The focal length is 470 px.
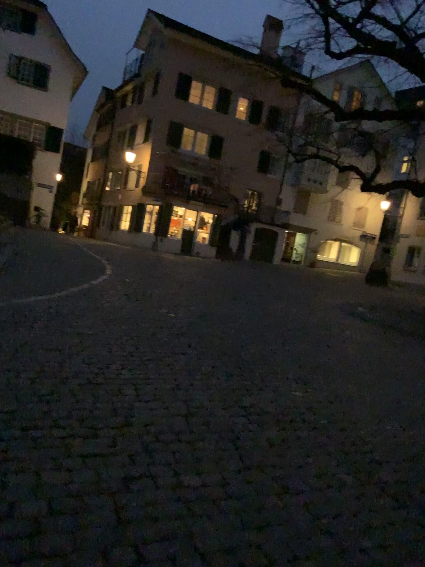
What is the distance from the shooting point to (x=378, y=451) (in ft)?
10.9

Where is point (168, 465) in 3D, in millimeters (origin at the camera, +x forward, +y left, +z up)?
(2588, 241, -1037)

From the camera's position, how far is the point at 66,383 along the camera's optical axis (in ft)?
11.6

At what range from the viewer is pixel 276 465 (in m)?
2.84

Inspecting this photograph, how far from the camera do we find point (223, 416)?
347 cm

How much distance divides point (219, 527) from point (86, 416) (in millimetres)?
1260

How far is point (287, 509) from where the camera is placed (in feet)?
7.75

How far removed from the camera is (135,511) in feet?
6.98

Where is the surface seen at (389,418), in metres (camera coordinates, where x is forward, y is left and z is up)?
(4.12, -1.57, -1.24)

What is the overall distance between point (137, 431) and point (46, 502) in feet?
3.01

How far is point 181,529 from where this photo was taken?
205 cm

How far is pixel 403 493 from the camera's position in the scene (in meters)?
2.74

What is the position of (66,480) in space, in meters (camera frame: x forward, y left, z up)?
(2.25, 0.70, -0.98)

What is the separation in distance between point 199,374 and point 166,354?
62 cm

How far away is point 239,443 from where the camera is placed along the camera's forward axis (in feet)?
10.0
